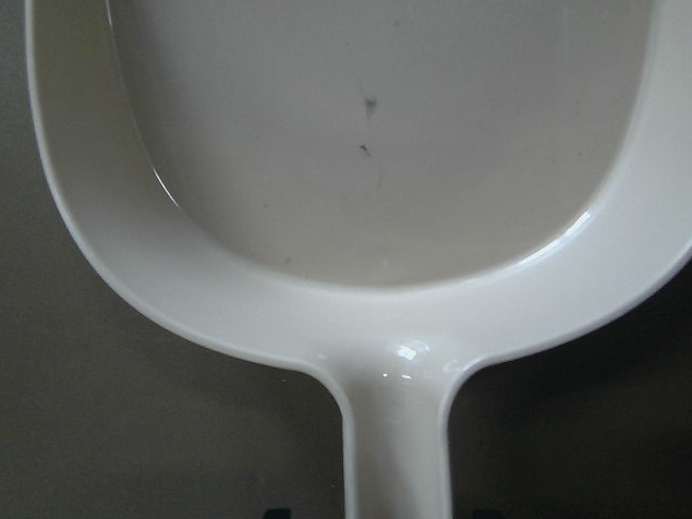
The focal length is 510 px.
[INFO] range to the spot at pixel <185, 165> (centimeters): 19.5
[INFO] the spot at pixel <29, 122> depth value (centimeters): 19.8
[INFO] depth of the spot at pixel <46, 376> (centimeters): 20.5
[INFO] spatial distance the spot at pixel <89, 272> to the spot at pixel <185, 165> (centimeters): 5.8
